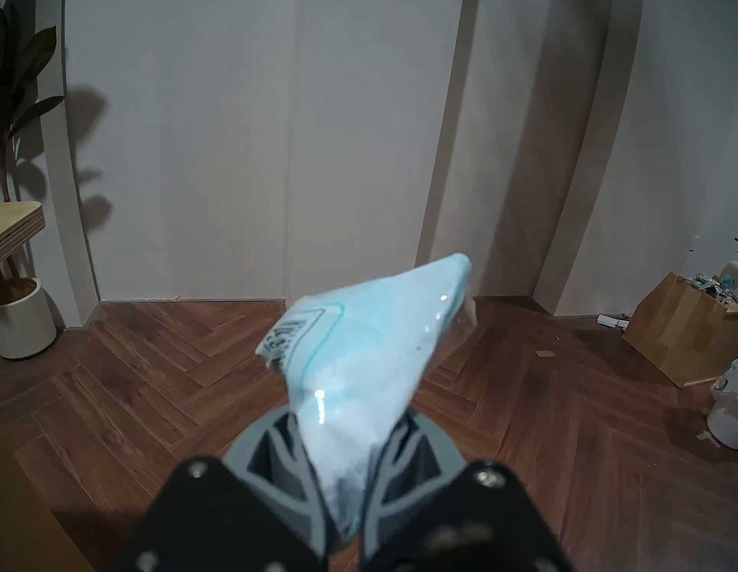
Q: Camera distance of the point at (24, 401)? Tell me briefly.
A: The point at (24, 401) sits about 35.4 inches away.
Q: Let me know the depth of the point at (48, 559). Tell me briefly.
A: 12.0 inches or so.
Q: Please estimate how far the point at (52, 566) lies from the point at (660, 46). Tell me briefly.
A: 89.5 inches or so.
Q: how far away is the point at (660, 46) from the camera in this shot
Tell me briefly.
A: Approximately 51.1 inches.
